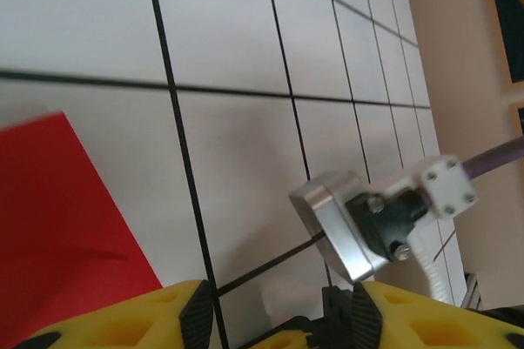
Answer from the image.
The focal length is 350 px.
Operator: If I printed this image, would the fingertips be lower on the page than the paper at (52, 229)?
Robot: Yes.
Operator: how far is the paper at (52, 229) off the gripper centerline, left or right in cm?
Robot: Left by 7.6 centimetres.
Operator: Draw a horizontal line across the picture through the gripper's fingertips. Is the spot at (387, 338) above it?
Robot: No.
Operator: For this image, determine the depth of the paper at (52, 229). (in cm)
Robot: About 11.4 centimetres.
